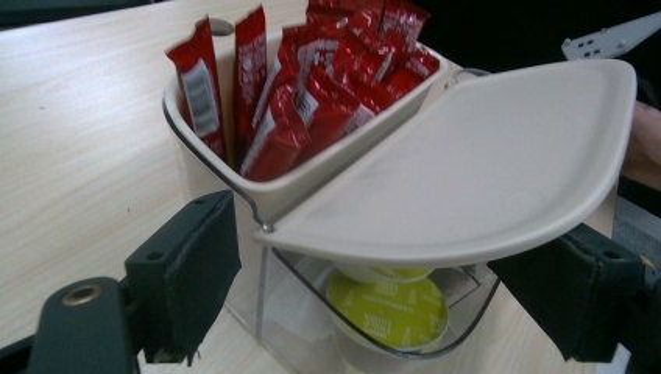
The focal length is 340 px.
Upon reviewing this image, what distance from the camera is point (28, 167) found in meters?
0.251

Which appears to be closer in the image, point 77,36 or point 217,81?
point 217,81

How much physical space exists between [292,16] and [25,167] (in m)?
0.393

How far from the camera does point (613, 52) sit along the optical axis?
30.7 cm

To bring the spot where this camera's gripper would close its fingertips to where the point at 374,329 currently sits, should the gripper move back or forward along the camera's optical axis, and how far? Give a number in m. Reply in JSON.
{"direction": "forward", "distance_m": 0.021}

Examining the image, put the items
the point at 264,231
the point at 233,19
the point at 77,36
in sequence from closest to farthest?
the point at 264,231 < the point at 77,36 < the point at 233,19

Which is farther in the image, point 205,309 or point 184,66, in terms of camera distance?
point 184,66

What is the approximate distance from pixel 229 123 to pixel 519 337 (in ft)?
0.829

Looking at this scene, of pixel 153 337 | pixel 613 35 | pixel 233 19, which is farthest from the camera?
pixel 233 19

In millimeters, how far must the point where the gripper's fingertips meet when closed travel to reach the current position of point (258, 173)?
45

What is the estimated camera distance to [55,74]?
32.0 cm

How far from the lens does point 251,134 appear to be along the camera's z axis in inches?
6.34

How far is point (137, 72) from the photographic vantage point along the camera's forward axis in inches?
13.70

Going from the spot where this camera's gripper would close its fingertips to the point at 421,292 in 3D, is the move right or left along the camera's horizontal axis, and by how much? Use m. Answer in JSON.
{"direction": "right", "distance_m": 0.032}

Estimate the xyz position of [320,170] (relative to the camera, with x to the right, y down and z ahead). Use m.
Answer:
(-0.004, -0.006, 0.128)

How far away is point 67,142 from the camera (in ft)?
0.896

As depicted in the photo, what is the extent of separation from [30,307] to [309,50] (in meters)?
0.214

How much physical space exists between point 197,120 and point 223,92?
2.4 cm

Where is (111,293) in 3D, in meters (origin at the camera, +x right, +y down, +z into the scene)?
(-0.039, 0.019, 0.060)

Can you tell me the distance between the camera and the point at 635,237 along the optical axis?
4.762ft

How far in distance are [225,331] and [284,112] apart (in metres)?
0.153

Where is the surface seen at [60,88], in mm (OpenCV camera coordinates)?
(-250, -92, 310)

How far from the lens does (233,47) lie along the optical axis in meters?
0.152

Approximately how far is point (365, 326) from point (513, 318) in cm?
18.3

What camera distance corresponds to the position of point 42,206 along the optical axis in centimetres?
23.4

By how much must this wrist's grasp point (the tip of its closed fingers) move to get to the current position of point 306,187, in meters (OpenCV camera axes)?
(-0.019, -0.007, 0.014)
